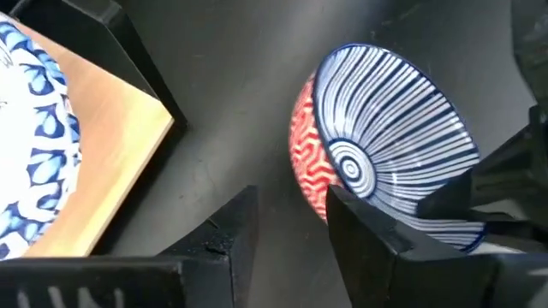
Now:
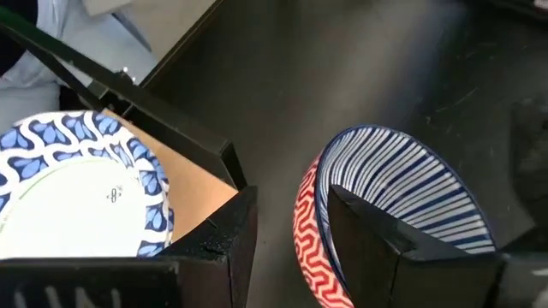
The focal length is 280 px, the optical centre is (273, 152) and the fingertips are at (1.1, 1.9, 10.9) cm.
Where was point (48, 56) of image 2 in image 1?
out of view
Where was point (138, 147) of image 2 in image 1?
[12, 34]
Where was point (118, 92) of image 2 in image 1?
out of view
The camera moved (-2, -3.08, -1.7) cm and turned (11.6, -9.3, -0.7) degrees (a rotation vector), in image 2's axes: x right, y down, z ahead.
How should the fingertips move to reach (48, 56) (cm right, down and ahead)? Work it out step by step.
Same point in image 1: out of view, so can't triangulate
Estimated depth ≈ 23.4 cm
Right of the camera ≈ -19.1 cm
Down from the camera ≈ -8.1 cm
From the fingertips = (right, down, depth) - fingertips = (-19.1, -8.1, 23.4) - (1.1, 1.9, 10.9) = (-20.2, -10.0, 12.5) cm
Between the fingers? no
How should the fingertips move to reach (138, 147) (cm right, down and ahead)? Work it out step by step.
Same point in image 1: (12, 34)
Lens distortion: small
Without the rotation = (12, 34) rotated by (-11.6, 9.3, 0.7) degrees = (98, 104)
Shift in y = 104 - 147 = -43 px
Pixels from centre = 104 - 152 = -48 px
Depth = (focal length · move down - pixels from centre · move ahead) / shift = (280 · (-3.08) - (-48) · (-1.7)) / (-43) = (-862.4 - 81.6) / (-43) = -944 / (-43) = 22.0 cm
Right of the camera = (x - centre x) · depth / focal length = (138 - 273) · 22.0 / 280 = -10.6 cm
Down from the camera = (y - centre y) · depth / focal length = (147 - 152) · 22.0 / 280 = -0.4 cm
From the fingertips = (right, down, depth) - fingertips = (-10.6, -0.4, 22.0) - (1.1, 1.9, 10.9) = (-11.7, -2.3, 11.1) cm
Between the fingers? no
